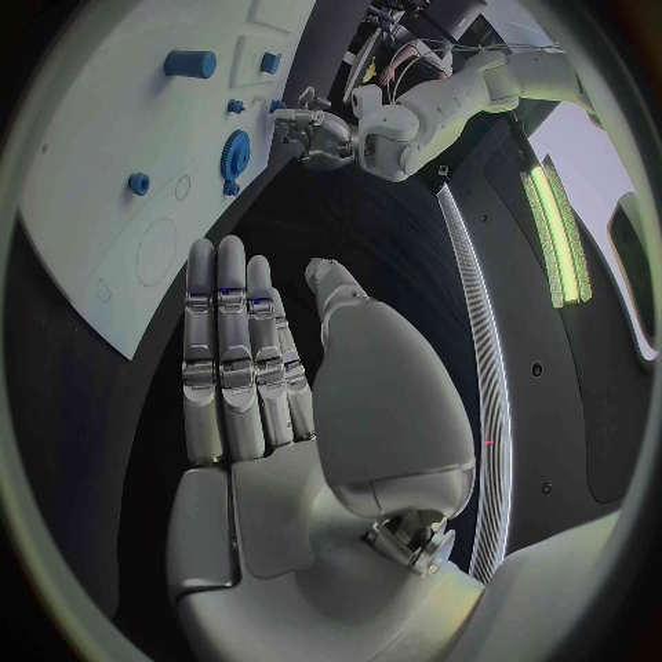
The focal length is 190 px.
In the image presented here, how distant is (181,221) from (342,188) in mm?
1330

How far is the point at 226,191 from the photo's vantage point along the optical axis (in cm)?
22.2

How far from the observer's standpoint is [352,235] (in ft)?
3.475

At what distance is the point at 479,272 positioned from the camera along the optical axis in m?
1.380

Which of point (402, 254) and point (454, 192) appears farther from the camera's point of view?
point (454, 192)

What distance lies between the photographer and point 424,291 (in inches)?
46.82

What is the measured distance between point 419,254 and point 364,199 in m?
0.570

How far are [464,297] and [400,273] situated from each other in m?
0.922

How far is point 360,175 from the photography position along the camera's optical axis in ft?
4.705

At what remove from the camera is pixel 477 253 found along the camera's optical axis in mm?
1474

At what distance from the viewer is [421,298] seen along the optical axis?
1.145 metres

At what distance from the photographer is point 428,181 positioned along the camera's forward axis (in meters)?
2.359

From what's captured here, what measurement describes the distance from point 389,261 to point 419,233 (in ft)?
2.311

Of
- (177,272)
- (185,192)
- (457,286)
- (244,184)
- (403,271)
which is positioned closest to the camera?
(185,192)

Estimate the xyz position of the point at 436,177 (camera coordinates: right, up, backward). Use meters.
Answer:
(1.786, 1.994, -2.287)

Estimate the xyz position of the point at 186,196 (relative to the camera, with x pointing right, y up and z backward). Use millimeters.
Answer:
(-156, 121, -152)

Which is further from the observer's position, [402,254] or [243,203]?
[402,254]

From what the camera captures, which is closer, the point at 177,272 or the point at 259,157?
the point at 177,272

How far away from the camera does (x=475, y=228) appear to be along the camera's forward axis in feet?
5.178

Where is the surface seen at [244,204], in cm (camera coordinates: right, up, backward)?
(-17.5, 21.8, -34.3)

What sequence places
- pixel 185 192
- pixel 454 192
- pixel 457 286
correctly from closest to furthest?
pixel 185 192 → pixel 457 286 → pixel 454 192

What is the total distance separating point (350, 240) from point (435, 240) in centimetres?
117.9

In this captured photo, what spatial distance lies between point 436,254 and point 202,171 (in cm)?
186.2
